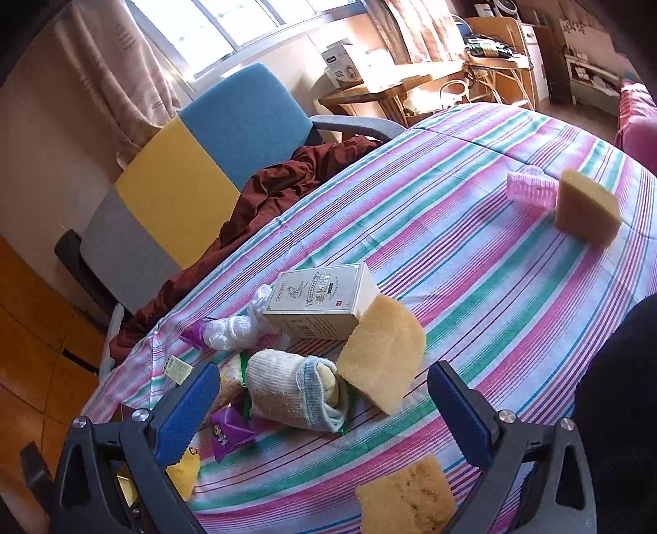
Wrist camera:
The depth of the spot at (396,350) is 0.15 meters.
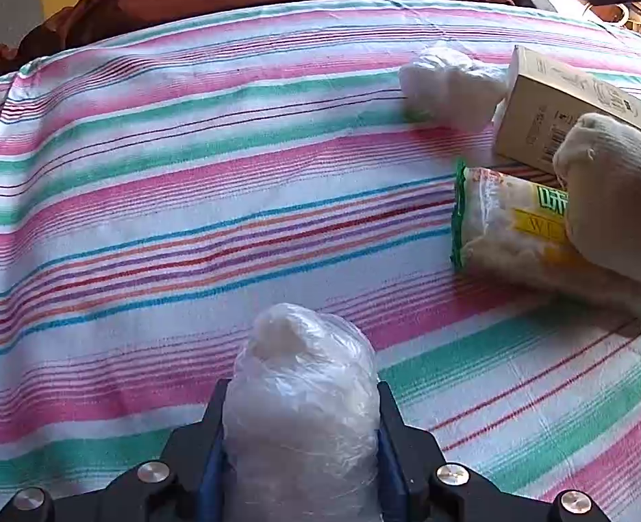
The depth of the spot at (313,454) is 0.08 meters.
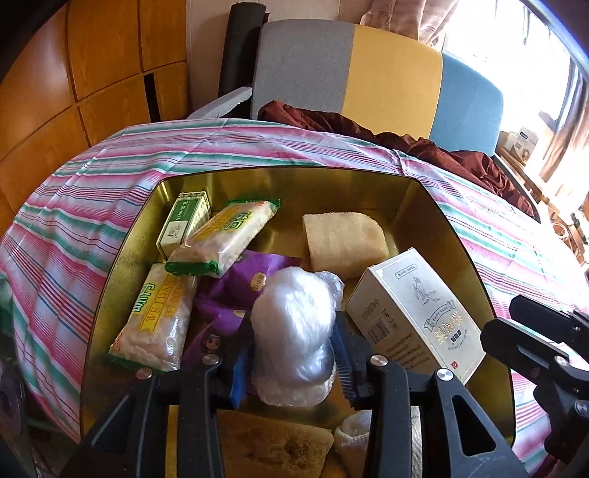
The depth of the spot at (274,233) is 0.21 meters.
